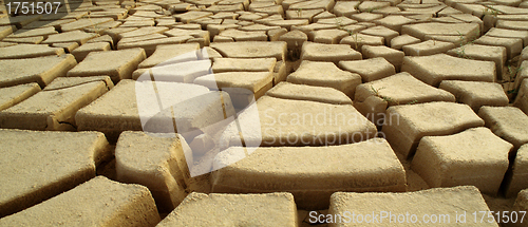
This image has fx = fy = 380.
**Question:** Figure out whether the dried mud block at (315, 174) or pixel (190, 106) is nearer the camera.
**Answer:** dried mud block at (315, 174)

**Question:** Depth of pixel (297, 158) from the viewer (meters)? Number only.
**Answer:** 0.493

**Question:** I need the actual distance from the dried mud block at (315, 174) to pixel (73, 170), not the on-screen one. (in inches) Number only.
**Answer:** 12.1

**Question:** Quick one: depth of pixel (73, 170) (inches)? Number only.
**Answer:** 19.3

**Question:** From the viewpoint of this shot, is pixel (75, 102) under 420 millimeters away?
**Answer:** No.

